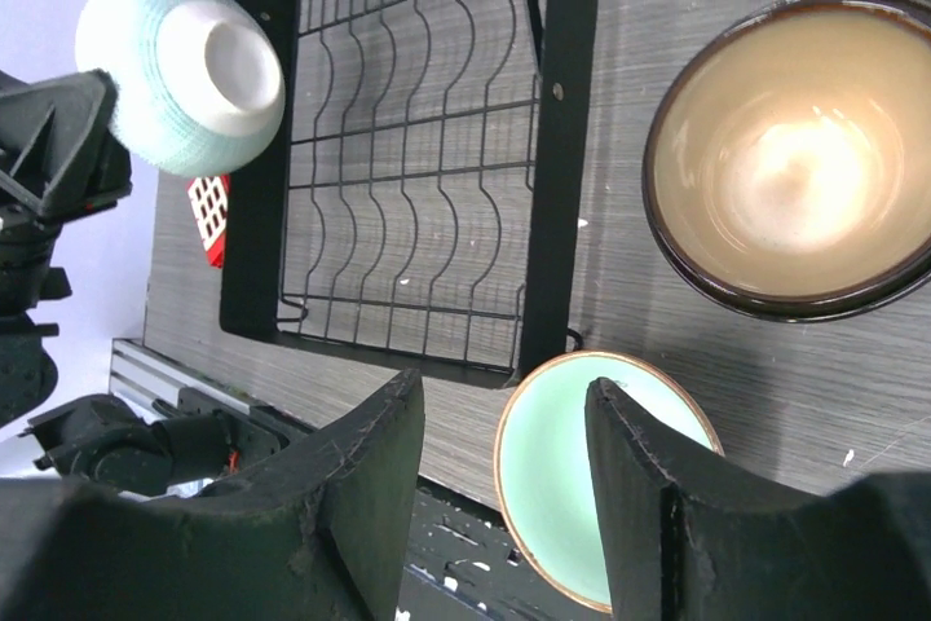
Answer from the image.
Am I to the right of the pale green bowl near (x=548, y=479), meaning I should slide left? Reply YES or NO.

NO

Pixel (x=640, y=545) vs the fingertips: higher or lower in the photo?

lower

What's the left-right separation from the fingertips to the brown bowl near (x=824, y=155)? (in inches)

5.4 in to the right

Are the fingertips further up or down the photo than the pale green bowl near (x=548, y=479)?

up

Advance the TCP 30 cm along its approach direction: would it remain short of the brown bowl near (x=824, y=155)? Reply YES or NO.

NO

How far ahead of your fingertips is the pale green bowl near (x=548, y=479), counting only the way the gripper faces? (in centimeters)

4.3 cm

